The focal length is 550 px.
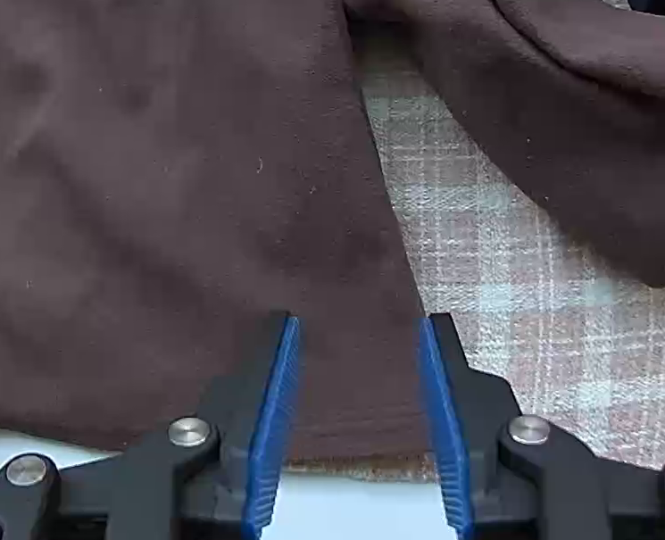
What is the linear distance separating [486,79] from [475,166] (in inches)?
1.40

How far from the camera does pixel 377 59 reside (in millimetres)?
222

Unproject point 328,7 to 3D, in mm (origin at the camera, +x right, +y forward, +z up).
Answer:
(-3, 220, 114)

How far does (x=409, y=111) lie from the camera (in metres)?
0.21

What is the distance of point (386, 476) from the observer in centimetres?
20.5

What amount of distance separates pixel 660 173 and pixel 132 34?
266 mm

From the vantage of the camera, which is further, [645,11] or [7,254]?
[7,254]

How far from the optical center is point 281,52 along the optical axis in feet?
0.76

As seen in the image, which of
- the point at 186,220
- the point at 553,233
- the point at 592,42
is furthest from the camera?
the point at 186,220

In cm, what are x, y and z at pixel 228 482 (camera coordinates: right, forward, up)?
(-1.5, 7.6, -3.2)

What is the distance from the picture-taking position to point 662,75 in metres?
0.14

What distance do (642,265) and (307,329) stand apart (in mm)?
127

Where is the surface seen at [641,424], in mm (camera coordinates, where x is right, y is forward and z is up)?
(109, 171, -60)

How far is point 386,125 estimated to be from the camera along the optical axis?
0.22 m

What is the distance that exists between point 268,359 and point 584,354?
0.13 metres

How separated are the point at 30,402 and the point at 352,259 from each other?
0.19m

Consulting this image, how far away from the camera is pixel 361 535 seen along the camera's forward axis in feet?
0.67

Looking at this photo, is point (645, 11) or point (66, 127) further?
point (66, 127)

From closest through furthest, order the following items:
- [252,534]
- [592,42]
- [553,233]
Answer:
[252,534], [592,42], [553,233]

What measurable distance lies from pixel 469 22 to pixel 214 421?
0.16 meters

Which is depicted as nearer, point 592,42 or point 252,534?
point 252,534

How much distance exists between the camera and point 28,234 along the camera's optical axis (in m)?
0.28

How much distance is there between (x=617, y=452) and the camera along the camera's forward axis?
0.17 metres
